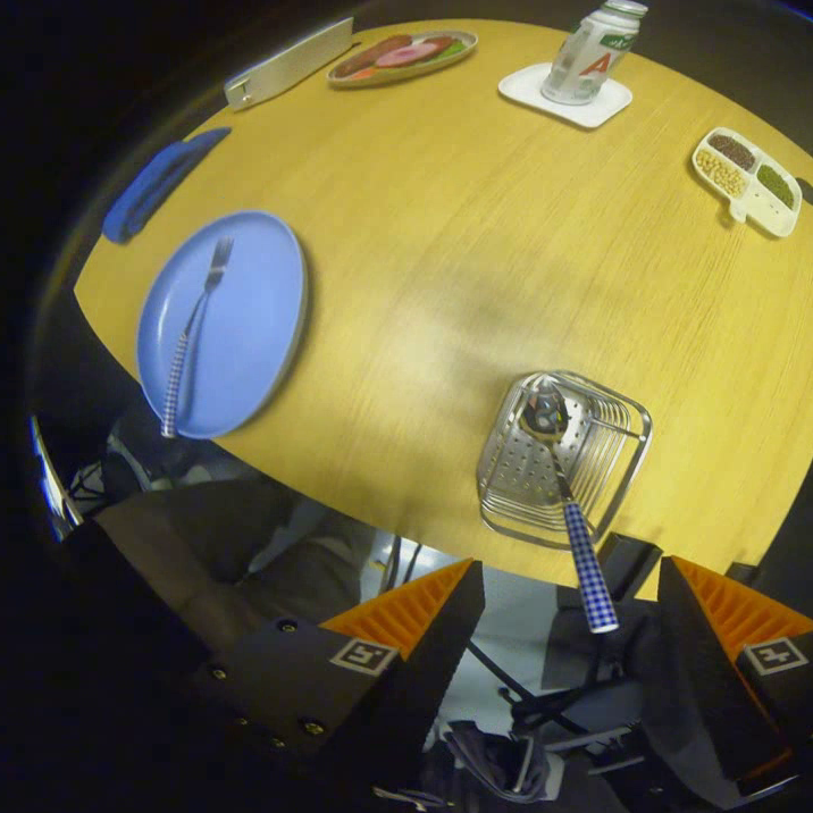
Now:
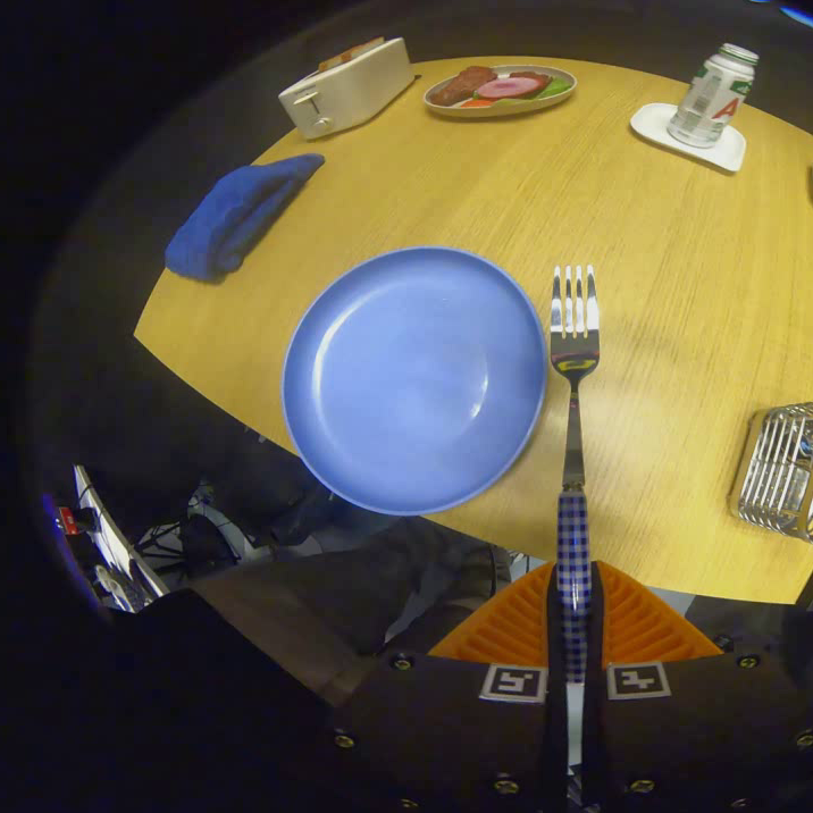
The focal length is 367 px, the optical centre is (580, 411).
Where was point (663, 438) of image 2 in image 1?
[405, 394]
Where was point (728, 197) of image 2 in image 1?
[570, 151]
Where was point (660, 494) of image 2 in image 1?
[399, 449]
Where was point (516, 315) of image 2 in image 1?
[293, 271]
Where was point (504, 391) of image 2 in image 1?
[270, 337]
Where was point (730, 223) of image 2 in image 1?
[556, 176]
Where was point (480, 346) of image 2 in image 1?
[269, 302]
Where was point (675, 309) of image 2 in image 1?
[446, 264]
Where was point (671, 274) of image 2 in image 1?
[456, 228]
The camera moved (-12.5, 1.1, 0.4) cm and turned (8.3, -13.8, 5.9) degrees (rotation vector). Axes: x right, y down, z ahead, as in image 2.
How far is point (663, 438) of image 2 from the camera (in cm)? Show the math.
Match in image 1: (405, 394)
Lens distortion: too large to triangulate
Depth by eye: about 26.4 cm
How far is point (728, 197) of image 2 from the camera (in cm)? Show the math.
Match in image 1: (570, 151)
Lens distortion: too large to triangulate
Depth by eye: about 29.7 cm
